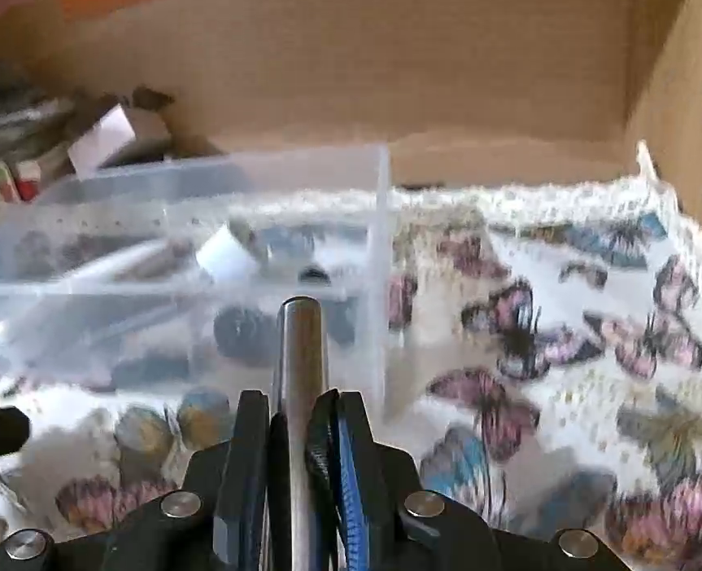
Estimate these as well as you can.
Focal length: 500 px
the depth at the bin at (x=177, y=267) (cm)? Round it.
I'd estimate 36 cm.

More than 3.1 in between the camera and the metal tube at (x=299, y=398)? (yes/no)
yes

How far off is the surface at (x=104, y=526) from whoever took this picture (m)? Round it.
Roughly 0.18 m from the viewpoint.

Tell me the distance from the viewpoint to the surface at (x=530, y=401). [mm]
It's about 230 mm away.

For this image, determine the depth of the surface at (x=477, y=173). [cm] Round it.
Its depth is about 45 cm.

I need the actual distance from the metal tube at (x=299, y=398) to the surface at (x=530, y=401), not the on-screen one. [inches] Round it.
The distance is about 6 in.

